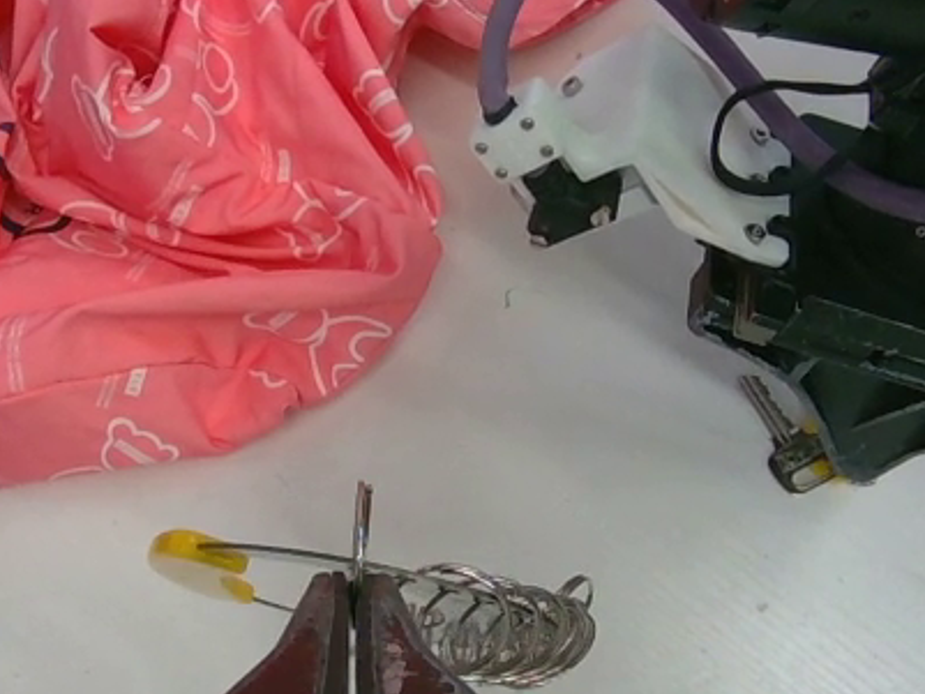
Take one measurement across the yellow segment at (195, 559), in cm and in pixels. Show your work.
Real size ≈ 4.6 cm
Opposite edges: (155, 539), (251, 588)
Apparent size = √((251 − 155)² + (588 − 539)²) = 108 px
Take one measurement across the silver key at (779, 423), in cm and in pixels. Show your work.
Real size ≈ 4.9 cm
Opposite edges: (756, 376), (812, 489)
Apparent size = √((812 − 756)² + (489 − 376)²) = 126 px
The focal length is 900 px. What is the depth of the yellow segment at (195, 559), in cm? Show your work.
Depth = focal length × real size ÷ apparent size = 900 × 4.6 ÷ 108 = 38.3 cm
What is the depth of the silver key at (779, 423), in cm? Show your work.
Depth = focal length × real size ÷ apparent size = 900 × 4.9 ÷ 126 = 35.0 cm
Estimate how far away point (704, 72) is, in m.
0.23
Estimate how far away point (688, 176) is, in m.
0.23
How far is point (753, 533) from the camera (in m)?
0.34
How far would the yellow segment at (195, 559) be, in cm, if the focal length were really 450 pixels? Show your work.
Depth = focal length × real size ÷ apparent size = 450 × 4.6 ÷ 108 = 19.2 cm
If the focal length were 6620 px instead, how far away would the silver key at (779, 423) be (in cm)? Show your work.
Depth = focal length × real size ÷ apparent size = 6620 × 4.9 ÷ 126 = 257.4 cm
